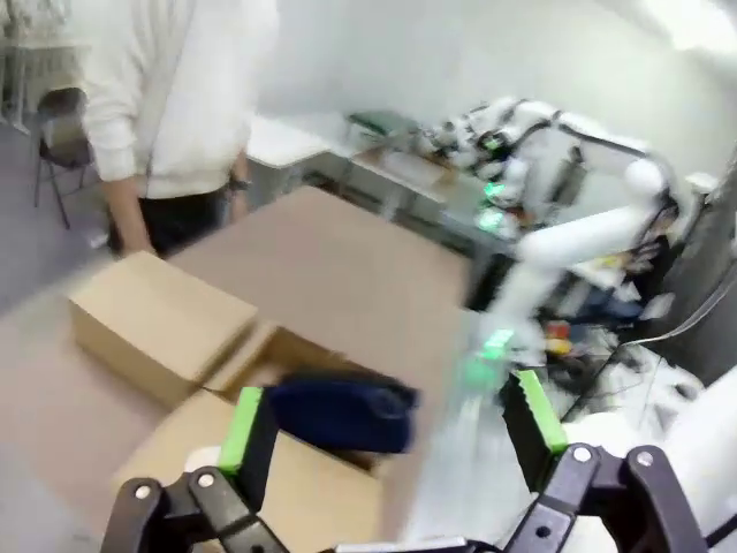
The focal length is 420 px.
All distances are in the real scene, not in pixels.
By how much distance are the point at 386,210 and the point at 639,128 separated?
2.365 m

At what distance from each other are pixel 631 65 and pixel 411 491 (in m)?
3.471

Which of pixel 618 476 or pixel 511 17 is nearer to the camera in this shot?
pixel 618 476

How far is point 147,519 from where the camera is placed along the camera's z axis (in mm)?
74

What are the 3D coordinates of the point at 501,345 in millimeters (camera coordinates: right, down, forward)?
(372, 174, 1141)

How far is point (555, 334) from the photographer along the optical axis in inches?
47.12

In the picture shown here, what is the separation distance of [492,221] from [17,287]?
2406 mm

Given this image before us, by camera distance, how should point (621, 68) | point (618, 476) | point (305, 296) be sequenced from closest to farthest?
point (618, 476), point (305, 296), point (621, 68)

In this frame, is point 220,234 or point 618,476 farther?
point 220,234

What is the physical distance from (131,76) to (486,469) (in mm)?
1070

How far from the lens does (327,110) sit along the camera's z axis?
10.866 ft

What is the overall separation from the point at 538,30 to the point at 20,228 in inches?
149.52

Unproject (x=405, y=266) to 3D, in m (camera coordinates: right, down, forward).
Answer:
(0.094, -0.045, 1.107)

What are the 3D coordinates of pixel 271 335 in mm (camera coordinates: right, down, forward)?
(-151, 79, 619)

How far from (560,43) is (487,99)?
792 millimetres

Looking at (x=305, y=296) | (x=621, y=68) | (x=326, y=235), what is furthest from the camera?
(x=621, y=68)

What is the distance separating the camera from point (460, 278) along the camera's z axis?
117.1 cm

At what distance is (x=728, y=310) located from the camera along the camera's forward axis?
2.370m

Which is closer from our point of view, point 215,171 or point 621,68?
point 215,171

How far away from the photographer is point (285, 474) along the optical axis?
0.397 meters

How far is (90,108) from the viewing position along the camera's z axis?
2.073ft

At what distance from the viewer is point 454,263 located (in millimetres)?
1236

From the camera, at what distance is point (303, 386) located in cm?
50.4
